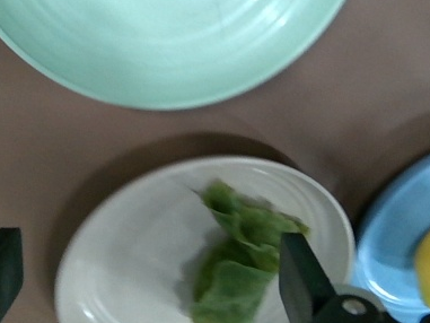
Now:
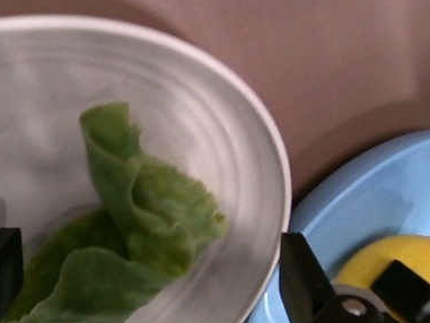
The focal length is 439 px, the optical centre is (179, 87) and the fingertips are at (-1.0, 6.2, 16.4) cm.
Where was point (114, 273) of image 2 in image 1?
[242, 273]
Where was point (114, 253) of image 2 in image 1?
[238, 263]
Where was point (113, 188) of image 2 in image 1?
[231, 228]
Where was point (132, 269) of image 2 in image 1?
[250, 270]
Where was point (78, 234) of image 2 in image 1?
[220, 253]
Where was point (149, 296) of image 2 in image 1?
[266, 283]
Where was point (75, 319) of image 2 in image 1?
[230, 299]
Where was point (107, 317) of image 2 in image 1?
[247, 297]
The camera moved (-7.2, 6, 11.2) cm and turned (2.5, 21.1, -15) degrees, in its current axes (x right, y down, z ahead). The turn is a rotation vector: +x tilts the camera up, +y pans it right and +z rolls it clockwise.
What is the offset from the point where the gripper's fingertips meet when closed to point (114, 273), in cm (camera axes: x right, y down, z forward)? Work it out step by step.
Same point in image 1: (242, 273)
Lens distortion: small
Without the rotation = (242, 273) rotated by (-2.5, -21.1, 15) degrees = (23, 292)
Disparity in x = 23 - 114 = -91 px
Pixels from centre = 23 - 179 = -156 px
Depth = (focal length * move right - pixels from centre * move ahead) / disparity = (439 * (-7.2) - (-156) * 11.2) / (-91) = (-3160.8 - (-1747.2)) / (-91) = -1413.6 / (-91) = 15.5 cm
Right of the camera = (x - centre x) * depth / focal length = (114 - 179) * 15.5 / 439 = -2.3 cm
Down from the camera = (y - centre y) * depth / focal length = (273 - 87) * 15.5 / 439 = 6.6 cm
Offset = (right, down, depth) - fingertips = (-2.3, 6.6, 15.5) - (-1.0, 6.2, 16.4) = (-1.3, 0.4, -0.9) cm
Would the fingertips close on that exact spot? yes
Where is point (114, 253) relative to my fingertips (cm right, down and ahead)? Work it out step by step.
Same point in image 1: (238, 263)
Lens distortion: small
Without the rotation = (238, 263) rotated by (-2.5, -21.1, 15) degrees = (21, 281)
Disparity in x = 21 - 114 = -93 px
Pixels from centre = 21 - 179 = -158 px
Depth = (focal length * move right - pixels from centre * move ahead) / disparity = (439 * (-7.2) - (-158) * 11.2) / (-93) = (-3160.8 - (-1769.6)) / (-93) = -1391.2 / (-93) = 15.0 cm
Right of the camera = (x - centre x) * depth / focal length = (114 - 179) * 15.0 / 439 = -2.2 cm
Down from the camera = (y - centre y) * depth / focal length = (253 - 87) * 15.0 / 439 = 5.7 cm
Offset = (right, down, depth) - fingertips = (-2.2, 5.7, 15.0) - (-1.0, 6.2, 16.4) = (-1.2, -0.5, -1.4) cm
Would the fingertips close on that exact spot? yes
